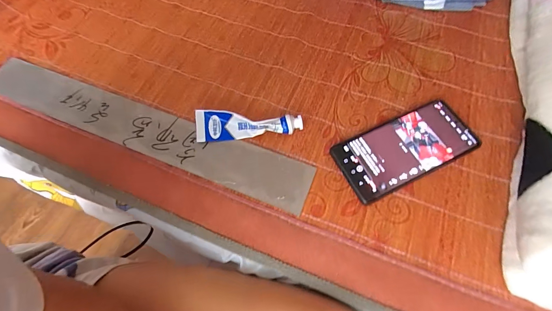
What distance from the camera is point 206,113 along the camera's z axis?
0.330 metres

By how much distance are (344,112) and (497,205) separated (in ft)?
0.642

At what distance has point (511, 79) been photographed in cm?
38.1

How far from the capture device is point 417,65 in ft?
1.288

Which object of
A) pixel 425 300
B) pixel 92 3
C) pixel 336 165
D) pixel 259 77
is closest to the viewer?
pixel 425 300

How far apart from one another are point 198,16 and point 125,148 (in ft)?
0.799

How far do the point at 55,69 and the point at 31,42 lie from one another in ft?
0.248

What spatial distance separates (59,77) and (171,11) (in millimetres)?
189

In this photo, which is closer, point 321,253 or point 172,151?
point 321,253

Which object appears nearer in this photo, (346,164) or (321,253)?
(321,253)

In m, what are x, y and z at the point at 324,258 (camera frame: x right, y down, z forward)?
(0.048, 0.102, 0.276)

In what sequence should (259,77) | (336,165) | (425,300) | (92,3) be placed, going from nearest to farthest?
(425,300) → (336,165) → (259,77) → (92,3)

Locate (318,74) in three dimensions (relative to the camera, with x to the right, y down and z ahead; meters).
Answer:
(0.059, -0.113, 0.386)

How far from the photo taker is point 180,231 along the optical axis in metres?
0.296

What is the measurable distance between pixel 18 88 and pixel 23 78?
0.057 ft

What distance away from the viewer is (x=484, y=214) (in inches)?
11.70

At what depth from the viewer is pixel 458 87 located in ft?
1.241

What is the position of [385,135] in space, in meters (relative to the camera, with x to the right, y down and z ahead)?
(0.129, -0.024, 0.329)

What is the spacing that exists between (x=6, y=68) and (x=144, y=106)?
0.699 feet

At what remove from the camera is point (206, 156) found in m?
0.326

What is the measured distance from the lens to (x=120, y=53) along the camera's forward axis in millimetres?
405

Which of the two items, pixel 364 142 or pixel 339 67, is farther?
pixel 339 67

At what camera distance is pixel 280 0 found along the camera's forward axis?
457 mm
